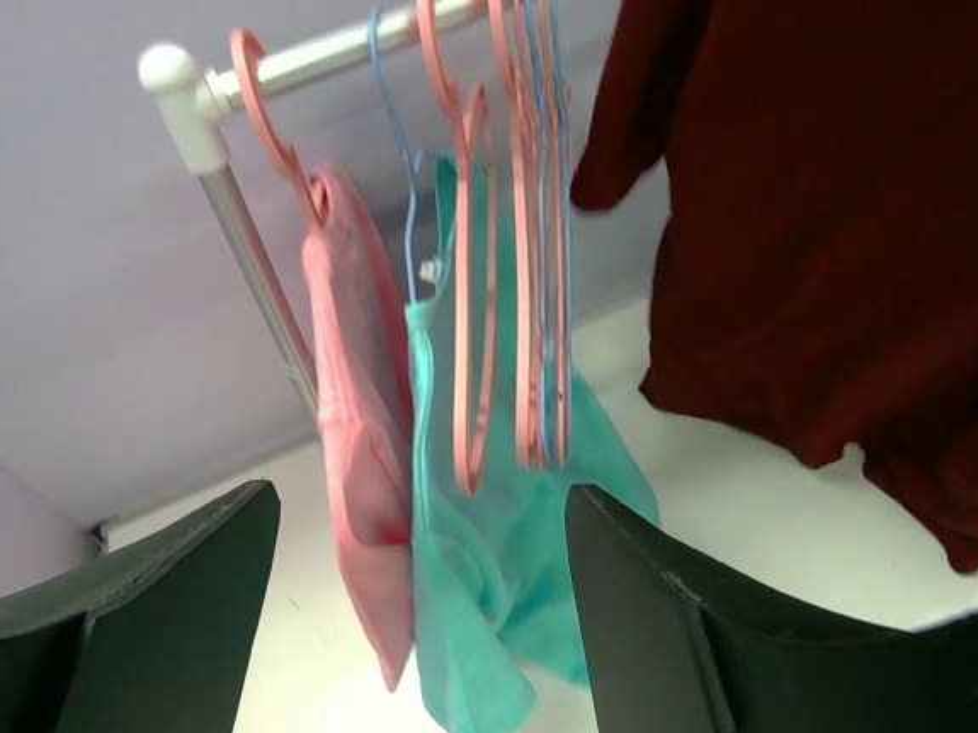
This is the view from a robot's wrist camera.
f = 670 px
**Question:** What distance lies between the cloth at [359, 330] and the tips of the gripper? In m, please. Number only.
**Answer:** 0.256

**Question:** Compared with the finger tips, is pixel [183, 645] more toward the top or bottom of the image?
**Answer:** bottom

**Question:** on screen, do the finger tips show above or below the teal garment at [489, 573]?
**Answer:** above

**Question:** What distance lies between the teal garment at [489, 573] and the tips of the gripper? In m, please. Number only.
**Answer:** 0.313

